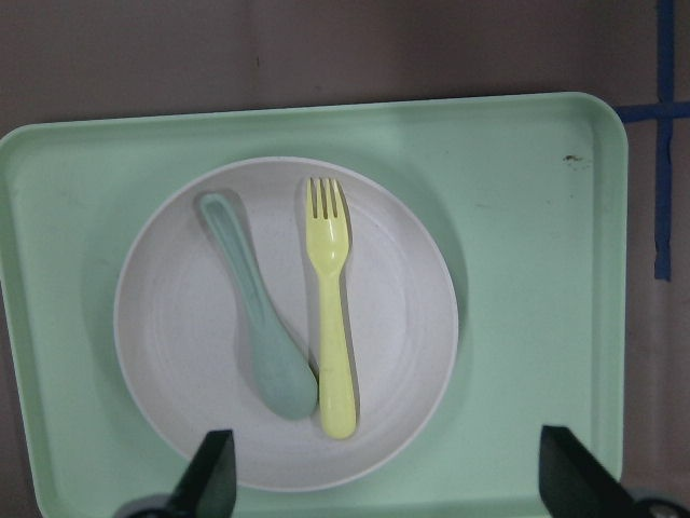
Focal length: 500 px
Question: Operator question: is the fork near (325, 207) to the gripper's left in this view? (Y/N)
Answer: Y

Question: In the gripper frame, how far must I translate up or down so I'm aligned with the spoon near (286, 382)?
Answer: 3.5 centimetres down

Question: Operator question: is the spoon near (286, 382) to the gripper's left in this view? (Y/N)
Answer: Y

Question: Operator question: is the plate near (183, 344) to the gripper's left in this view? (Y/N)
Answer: Y

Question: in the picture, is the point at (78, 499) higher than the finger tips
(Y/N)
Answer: N

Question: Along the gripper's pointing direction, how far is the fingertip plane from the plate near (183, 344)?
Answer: about 15.5 centimetres

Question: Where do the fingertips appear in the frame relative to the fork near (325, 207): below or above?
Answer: below

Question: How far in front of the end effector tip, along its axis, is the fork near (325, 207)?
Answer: about 14.6 centimetres

